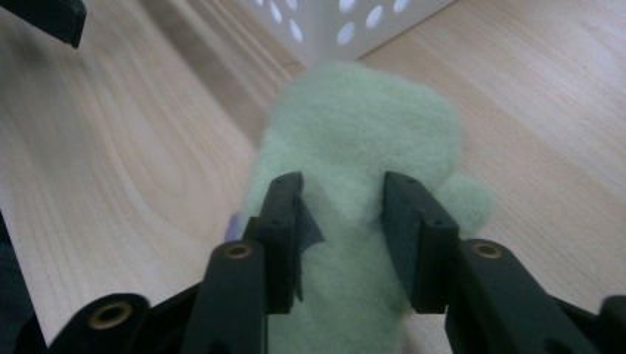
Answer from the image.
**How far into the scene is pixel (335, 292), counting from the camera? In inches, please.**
3.0

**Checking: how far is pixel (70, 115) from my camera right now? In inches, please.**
5.8

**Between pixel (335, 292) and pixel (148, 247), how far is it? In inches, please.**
3.1

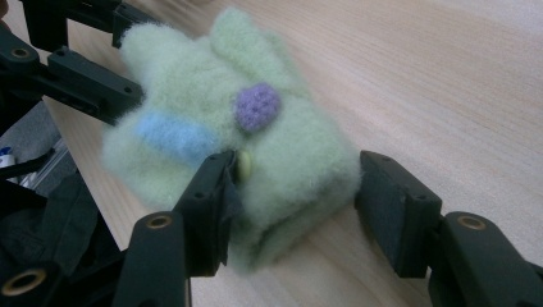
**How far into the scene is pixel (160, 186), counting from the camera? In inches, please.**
3.6

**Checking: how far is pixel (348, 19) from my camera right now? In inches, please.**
5.6

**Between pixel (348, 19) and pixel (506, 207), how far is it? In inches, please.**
4.2

